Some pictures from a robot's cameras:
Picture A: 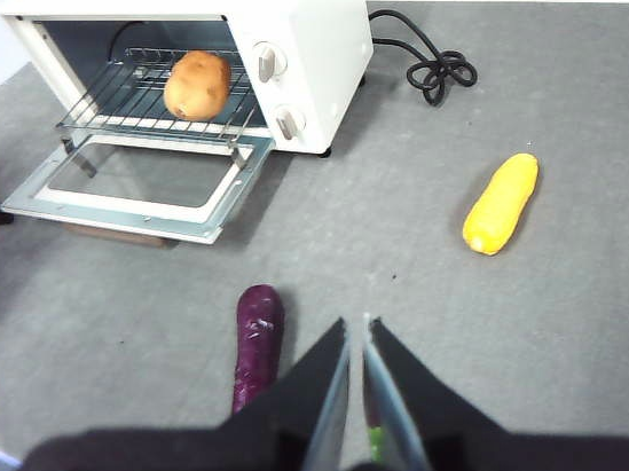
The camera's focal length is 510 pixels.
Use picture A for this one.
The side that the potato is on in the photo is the left.
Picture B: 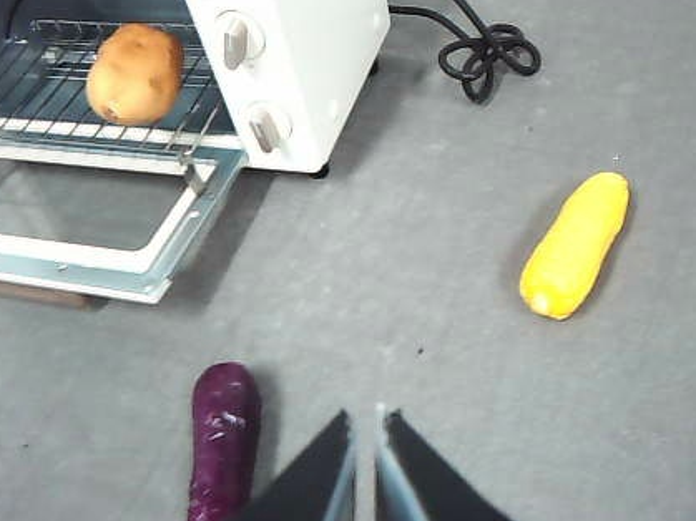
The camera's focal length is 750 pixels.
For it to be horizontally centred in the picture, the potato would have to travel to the right.
